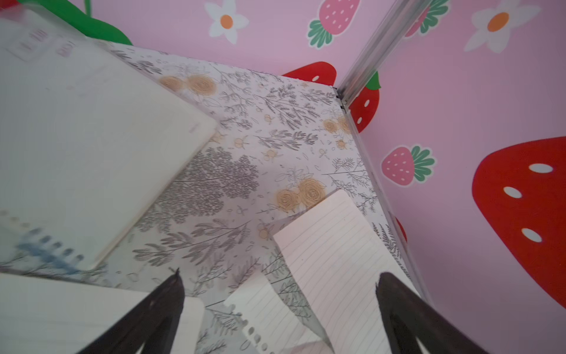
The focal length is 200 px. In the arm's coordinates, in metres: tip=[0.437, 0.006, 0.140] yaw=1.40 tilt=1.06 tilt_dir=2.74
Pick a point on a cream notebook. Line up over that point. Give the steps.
Cream notebook: pixel (91, 138)
Where the gripper would land: (231, 295)
Error right in the picture ≈ -0.160 m
Error up in the picture ≈ 0.125 m
Picture right, in the arm's axes = (cos(yaw), sin(yaw)) = (cos(1.40), sin(1.40)) = (0.170, 0.985)
Picture up, in the arm's axes = (-sin(yaw), cos(yaw)) = (-0.985, 0.170)
Move = error right * picture right + error up * picture up = -0.160 * (0.170, 0.985) + 0.125 * (-0.985, 0.170) = (-0.150, -0.136) m
Target = tip + move = (0.437, 0.006) + (-0.150, -0.136) = (0.287, -0.130) m
Distance to move = sqrt((-0.150)^2 + (-0.136)^2) = 0.202 m
Already lined up (within 0.02 m)? 0.202 >= 0.02, so no
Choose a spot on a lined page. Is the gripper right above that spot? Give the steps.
Lined page: pixel (330, 245)
Where the gripper would land: (231, 295)
Error right in the picture ≈ 0.125 m
Error up in the picture ≈ 0.056 m
Picture right, in the arm's axes = (cos(yaw), sin(yaw)) = (cos(1.40), sin(1.40)) = (0.170, 0.985)
Picture up, in the arm's axes = (-sin(yaw), cos(yaw)) = (-0.985, 0.170)
Move = error right * picture right + error up * picture up = 0.125 * (0.170, 0.985) + 0.056 * (-0.985, 0.170) = (-0.034, 0.133) m
Target = tip + move = (0.437, 0.006) + (-0.034, 0.133) = (0.403, 0.139) m
Distance to move = sqrt((-0.034)^2 + 0.133^2) = 0.137 m
Lined up (within 0.02 m)? 0.137 >= 0.02, so no
